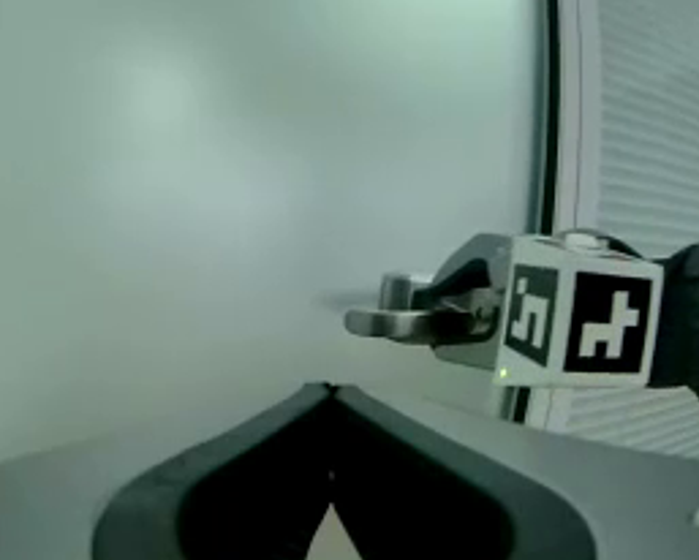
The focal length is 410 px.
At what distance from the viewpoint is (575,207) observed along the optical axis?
411 mm

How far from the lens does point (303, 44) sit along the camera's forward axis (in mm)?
341

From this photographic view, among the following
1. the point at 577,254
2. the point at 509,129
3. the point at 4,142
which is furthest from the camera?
the point at 509,129

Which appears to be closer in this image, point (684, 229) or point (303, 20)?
point (303, 20)

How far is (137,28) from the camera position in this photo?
0.302m

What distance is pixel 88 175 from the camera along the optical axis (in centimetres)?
32.2

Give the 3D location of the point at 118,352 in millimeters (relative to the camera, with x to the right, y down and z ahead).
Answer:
(-217, 75, 362)

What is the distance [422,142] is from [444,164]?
1.26 inches

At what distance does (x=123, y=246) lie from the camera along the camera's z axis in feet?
1.126

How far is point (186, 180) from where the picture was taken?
13.54 inches

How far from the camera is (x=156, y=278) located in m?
0.357

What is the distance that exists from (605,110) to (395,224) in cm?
29.4

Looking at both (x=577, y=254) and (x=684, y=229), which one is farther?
(x=684, y=229)

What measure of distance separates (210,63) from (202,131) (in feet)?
0.212

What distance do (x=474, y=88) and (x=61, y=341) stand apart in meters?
0.486

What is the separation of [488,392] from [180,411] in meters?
0.329

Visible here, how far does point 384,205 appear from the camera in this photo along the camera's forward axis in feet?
1.284

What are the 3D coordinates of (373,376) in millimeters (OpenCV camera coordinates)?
(25, 99, 424)

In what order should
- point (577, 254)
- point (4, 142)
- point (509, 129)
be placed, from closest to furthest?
point (577, 254) < point (4, 142) < point (509, 129)

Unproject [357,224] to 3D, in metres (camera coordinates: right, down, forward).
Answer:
(0.008, -0.053, 0.389)

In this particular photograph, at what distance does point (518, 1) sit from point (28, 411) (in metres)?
0.690

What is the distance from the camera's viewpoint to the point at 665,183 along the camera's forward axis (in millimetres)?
461

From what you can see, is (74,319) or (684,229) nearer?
(74,319)
